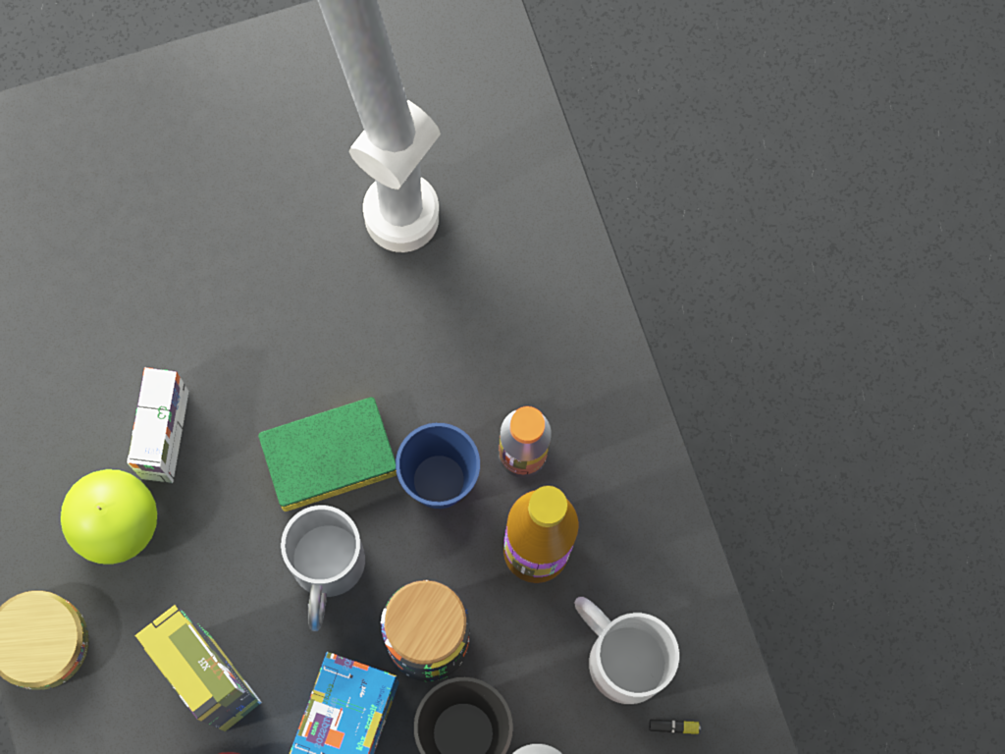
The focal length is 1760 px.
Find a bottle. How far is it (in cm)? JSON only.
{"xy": [524, 442], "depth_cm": 152.0}
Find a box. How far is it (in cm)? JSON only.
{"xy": [158, 425], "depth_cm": 156.2}
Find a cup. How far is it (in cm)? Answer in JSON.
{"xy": [438, 464], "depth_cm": 162.9}
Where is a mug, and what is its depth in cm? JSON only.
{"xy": [629, 654], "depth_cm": 158.9}
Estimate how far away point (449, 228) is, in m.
1.69
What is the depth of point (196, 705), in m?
1.40
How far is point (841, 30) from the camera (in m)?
2.44
